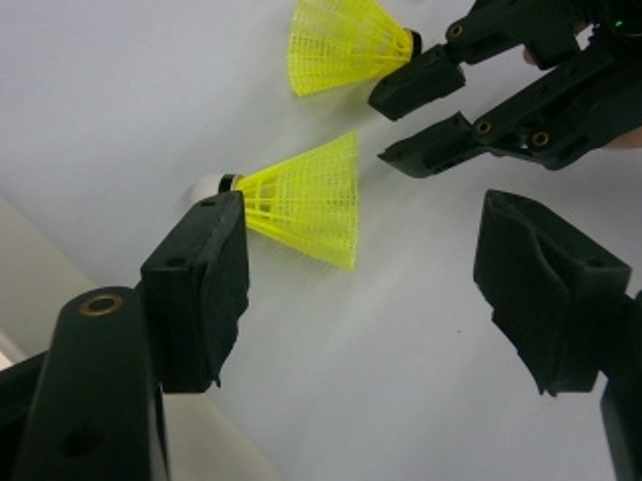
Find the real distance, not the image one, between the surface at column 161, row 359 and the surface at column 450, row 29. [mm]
approximately 180 mm
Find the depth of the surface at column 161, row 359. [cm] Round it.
approximately 8 cm
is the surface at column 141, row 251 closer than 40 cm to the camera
yes
